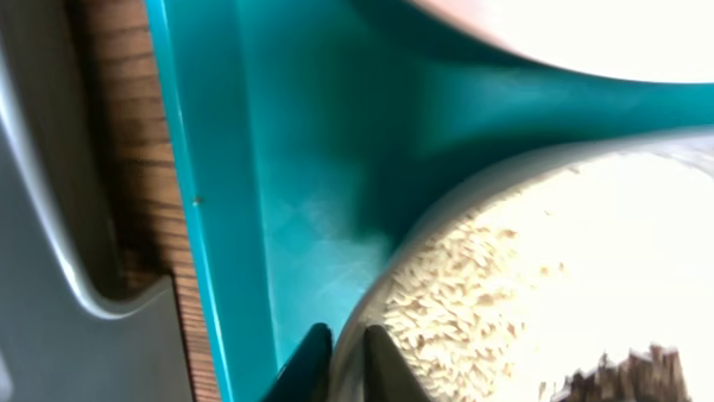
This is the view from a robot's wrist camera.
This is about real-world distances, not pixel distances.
What's the straight distance from the spot at pixel (545, 35) over to the spot at pixel (673, 313)? Round it. Answer: 8cm
How far does the camera sit from the spot at pixel (673, 313)? Round it. Answer: 10cm
Do you think the spot at pixel (545, 35) or the spot at pixel (509, 265) is closer to the camera? Answer: The spot at pixel (545, 35)
Estimate depth: the spot at pixel (412, 196). Round it. Answer: 11cm
Looking at this photo, is the spot at pixel (633, 85) or the spot at pixel (271, 293) farther from where the picture was taken? Answer: The spot at pixel (271, 293)
how far away is the spot at pixel (59, 240) from the camera in this shot
Round it. Answer: 9cm
How long would a straight line from the spot at pixel (271, 293) to the spot at pixel (509, 265) be? Round it. Answer: 7cm
